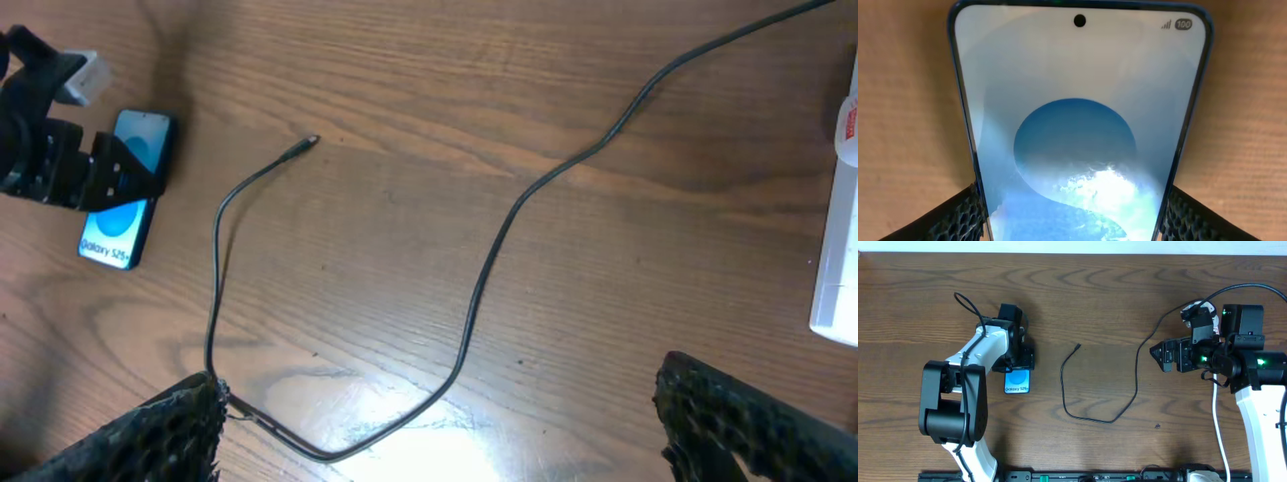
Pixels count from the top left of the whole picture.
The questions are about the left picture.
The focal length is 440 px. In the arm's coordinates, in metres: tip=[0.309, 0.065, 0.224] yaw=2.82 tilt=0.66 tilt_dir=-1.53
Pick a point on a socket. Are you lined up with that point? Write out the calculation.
Socket: at (840, 254)
Spot straight below the gripper: (509, 343)
Offset right in the image ≈ 0.196 m
Offset up in the image ≈ 0.056 m
Image right, in the arm's axes = (cos(yaw), sin(yaw)) = (cos(2.82), sin(2.82)) = (-0.949, 0.316)
Image up, in the arm's axes = (-sin(yaw), cos(yaw)) = (-0.316, -0.949)
Move = offset right × image right + offset up × image up = 0.196 × (-0.949, 0.316) + 0.056 × (-0.316, -0.949) = (-0.204, 0.009) m
Goal = tip + move = (0.309, 0.065) + (-0.204, 0.009) = (0.105, 0.074) m
Distance to move = √((-0.204)² + 0.009²) = 0.204 m
Lined up (within 0.02 m)? 0.204 ≥ 0.02, so no
